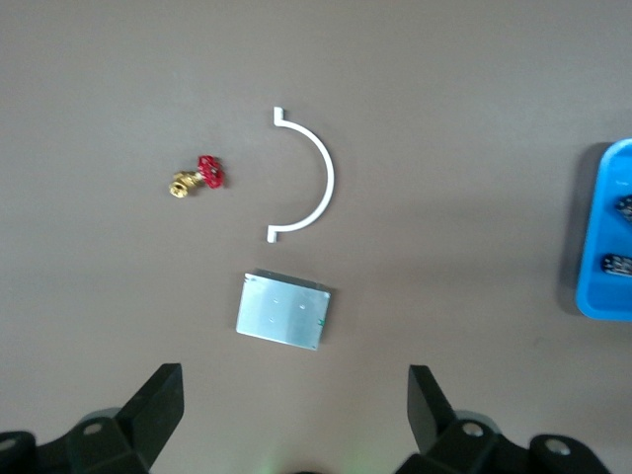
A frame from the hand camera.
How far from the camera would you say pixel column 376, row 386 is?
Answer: Estimated at 643 mm.
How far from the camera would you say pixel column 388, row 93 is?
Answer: Estimated at 552 mm.
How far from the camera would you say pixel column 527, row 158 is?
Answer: Estimated at 559 mm.
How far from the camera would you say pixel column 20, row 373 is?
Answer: Estimated at 677 mm.
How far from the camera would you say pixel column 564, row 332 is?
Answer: Estimated at 607 mm.
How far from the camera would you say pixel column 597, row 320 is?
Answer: Estimated at 601 mm.
